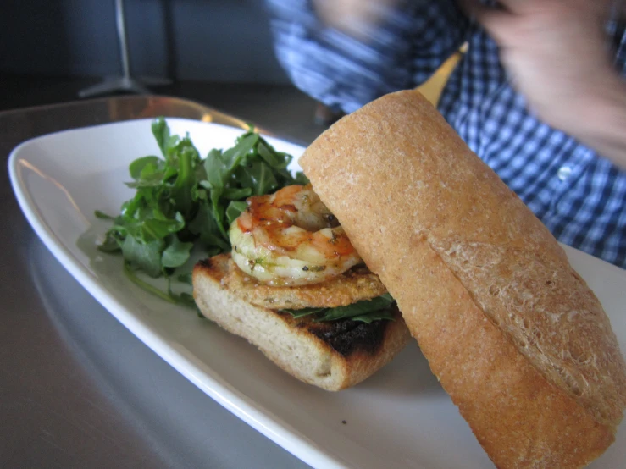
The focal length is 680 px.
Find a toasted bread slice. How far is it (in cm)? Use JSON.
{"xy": [301, 335], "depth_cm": 28.8}
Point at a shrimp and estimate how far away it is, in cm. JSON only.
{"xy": [290, 239], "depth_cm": 29.9}
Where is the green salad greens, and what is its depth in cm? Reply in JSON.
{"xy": [194, 206], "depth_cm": 37.4}
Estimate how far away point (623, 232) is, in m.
0.427
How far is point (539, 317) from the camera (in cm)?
25.7
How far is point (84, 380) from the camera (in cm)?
27.4
